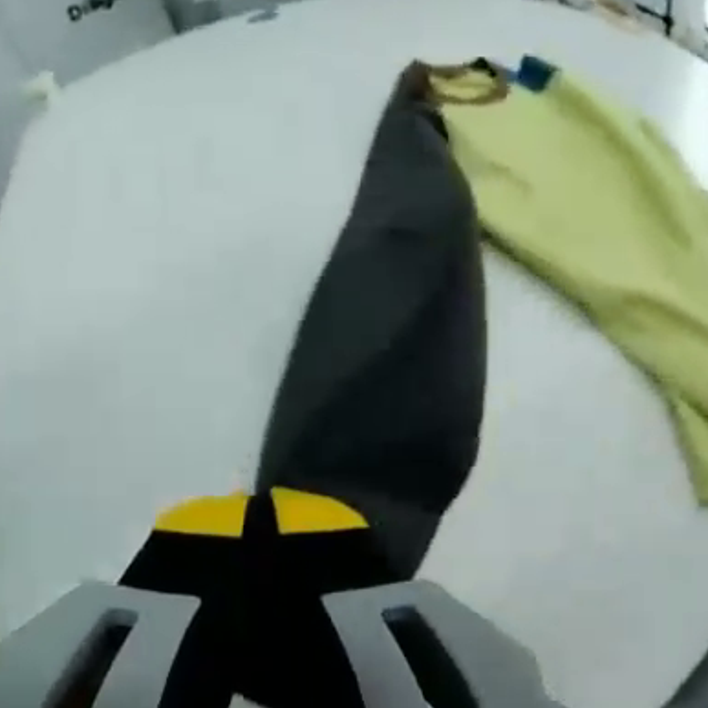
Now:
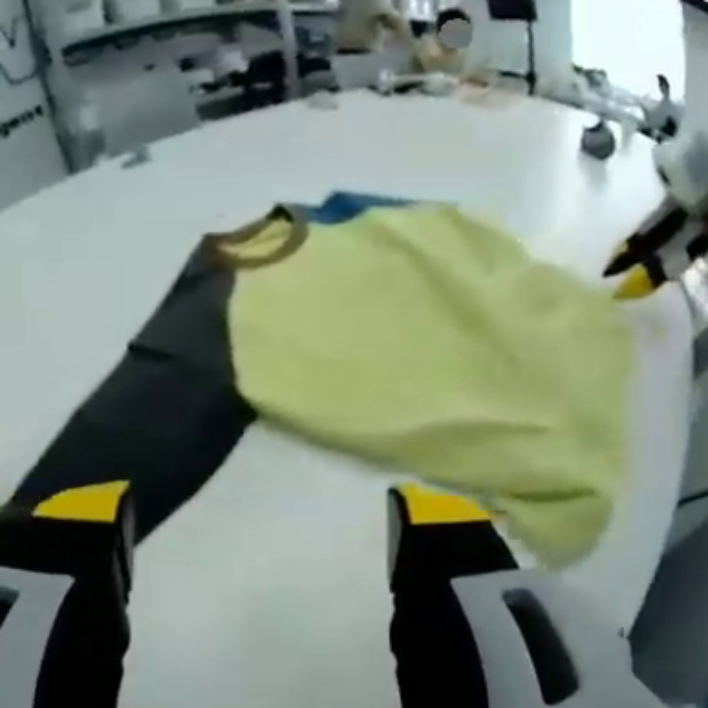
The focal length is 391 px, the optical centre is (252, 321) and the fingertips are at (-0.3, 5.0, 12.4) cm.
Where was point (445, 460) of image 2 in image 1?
[640, 332]
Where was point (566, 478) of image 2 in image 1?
out of view
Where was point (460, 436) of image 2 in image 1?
[658, 316]
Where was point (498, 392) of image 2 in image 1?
[691, 292]
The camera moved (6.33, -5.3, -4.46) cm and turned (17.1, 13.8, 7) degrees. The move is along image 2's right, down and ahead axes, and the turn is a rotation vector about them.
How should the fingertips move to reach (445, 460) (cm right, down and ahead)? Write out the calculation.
Match in image 1: (640, 332)
Lens distortion: too large to triangulate
Depth by eye ≈ 20.7 cm
Right of the camera ≈ 11.8 cm
Down from the camera ≈ 8.5 cm
Offset = (right, down, depth) - fingertips = (11.8, 8.5, 20.7) - (-0.3, 5.0, 12.4) = (12.1, 3.5, 8.3) cm
Would closing now pinch that exact spot? no
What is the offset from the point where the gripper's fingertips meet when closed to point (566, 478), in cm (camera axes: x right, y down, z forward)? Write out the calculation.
Match in image 1: out of view, so can't triangulate
Depth by eye ≈ 17.2 cm
Right of the camera ≈ 19.9 cm
Down from the camera ≈ 10.0 cm
Offset = (right, down, depth) - fingertips = (19.9, 10.0, 17.2) - (-0.3, 5.0, 12.4) = (20.2, 5.0, 4.8) cm
Would closing now pinch that exact spot? no
